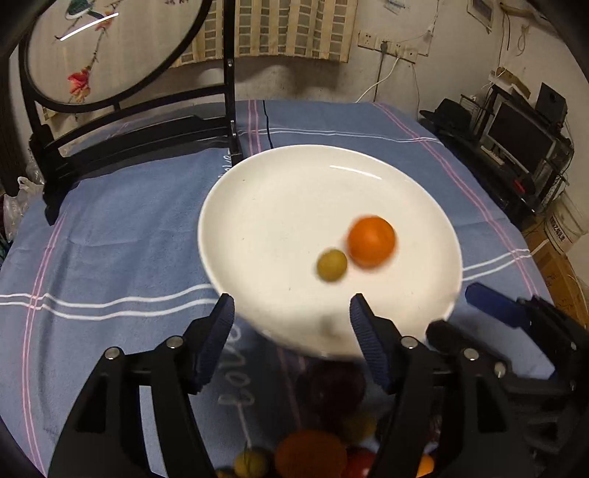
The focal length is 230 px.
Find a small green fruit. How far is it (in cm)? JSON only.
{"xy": [331, 264], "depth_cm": 16.9}
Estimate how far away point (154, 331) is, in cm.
14.7
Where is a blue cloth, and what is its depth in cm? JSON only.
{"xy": [122, 239], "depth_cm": 20.0}
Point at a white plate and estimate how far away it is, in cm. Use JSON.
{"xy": [264, 205], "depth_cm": 23.3}
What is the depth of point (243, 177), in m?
0.233
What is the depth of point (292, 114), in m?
0.417
